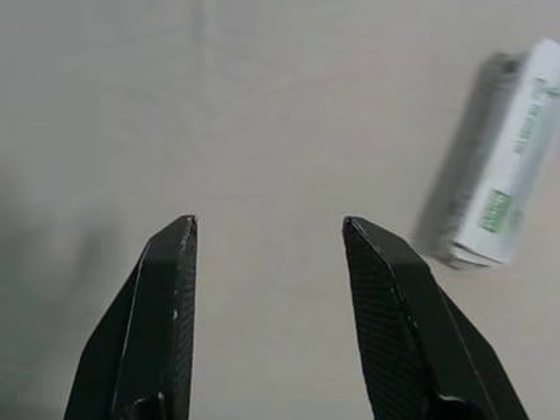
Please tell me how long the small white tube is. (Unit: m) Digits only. 0.148
